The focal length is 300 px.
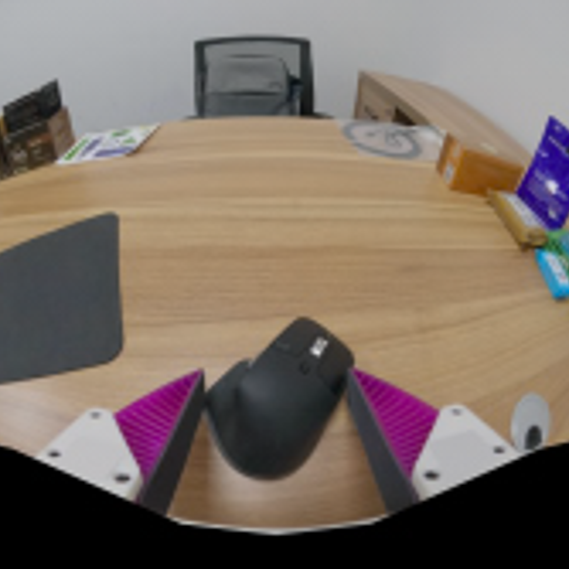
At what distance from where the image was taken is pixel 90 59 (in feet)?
3.437

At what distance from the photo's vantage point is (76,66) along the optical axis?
1048 mm

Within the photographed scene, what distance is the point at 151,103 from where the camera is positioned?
4.539ft

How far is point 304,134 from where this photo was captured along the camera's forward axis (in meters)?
0.488

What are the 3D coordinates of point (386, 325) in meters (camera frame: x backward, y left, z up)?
(-0.249, -0.089, -0.036)

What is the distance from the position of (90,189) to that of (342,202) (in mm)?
368

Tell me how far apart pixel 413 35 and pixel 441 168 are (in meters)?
1.486

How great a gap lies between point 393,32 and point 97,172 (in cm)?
170.0

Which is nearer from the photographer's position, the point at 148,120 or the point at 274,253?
the point at 274,253

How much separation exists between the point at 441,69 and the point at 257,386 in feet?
5.505

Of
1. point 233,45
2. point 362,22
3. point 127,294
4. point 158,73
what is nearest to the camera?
point 127,294

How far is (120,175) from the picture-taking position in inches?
15.15

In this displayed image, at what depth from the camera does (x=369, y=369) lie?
0.730 ft

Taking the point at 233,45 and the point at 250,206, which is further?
the point at 233,45

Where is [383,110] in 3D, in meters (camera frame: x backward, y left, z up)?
(-0.916, -0.369, 0.629)

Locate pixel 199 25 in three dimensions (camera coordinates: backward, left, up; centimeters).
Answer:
(-106.1, 44.2, 135.1)

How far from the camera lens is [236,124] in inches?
20.20

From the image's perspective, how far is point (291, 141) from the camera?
46.4 centimetres

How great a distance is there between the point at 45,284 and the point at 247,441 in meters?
0.268

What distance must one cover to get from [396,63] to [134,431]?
192.0 centimetres

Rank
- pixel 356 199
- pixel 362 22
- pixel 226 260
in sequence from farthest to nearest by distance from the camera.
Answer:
pixel 362 22, pixel 356 199, pixel 226 260

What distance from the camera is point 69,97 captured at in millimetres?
1196

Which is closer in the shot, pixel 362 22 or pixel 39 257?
pixel 39 257
